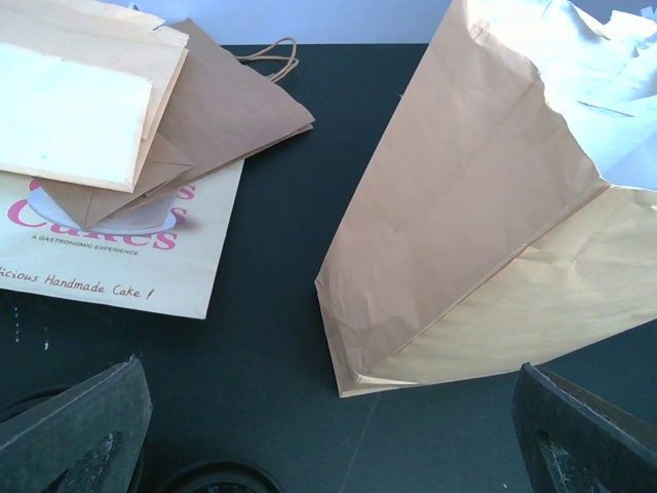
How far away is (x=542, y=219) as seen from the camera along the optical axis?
5.54 inches

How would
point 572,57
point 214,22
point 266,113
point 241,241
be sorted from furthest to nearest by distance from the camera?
point 214,22, point 266,113, point 241,241, point 572,57

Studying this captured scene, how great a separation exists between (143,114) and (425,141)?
0.893ft

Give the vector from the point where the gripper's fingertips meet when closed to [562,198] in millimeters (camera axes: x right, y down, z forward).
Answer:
(77, -50, 38)

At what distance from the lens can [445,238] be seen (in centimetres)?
18.8

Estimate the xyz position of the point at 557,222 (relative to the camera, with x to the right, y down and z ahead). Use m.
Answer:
(0.078, -0.009, 0.136)

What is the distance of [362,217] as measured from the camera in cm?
26.7

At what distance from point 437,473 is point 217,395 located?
18.5 centimetres

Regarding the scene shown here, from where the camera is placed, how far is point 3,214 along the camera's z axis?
32.0 cm

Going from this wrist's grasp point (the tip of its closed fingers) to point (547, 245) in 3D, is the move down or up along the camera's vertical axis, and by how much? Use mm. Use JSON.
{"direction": "up", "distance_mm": 34}

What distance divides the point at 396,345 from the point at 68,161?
0.307m

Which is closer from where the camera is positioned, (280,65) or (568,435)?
(568,435)

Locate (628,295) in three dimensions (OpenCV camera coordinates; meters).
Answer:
(0.163, 0.025, 0.217)

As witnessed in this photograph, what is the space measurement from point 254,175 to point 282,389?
24.2 cm

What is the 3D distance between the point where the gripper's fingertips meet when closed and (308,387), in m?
0.249

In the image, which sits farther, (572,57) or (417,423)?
(417,423)

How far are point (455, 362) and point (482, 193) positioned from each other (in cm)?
16.2

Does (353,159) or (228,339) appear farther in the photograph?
(353,159)

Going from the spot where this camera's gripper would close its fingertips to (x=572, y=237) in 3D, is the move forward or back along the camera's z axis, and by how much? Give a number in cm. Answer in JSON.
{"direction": "forward", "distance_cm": 4.7}

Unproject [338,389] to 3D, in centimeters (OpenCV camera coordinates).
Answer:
(0.7, 11.5, 33.1)

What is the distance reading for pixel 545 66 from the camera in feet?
0.750

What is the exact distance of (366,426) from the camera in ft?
1.063

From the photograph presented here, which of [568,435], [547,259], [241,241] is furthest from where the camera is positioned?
[241,241]

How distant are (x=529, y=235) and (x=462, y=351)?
14.0 cm

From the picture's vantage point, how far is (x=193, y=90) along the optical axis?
0.475 m

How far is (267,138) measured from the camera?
47.2 cm

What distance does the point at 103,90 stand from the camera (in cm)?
34.7
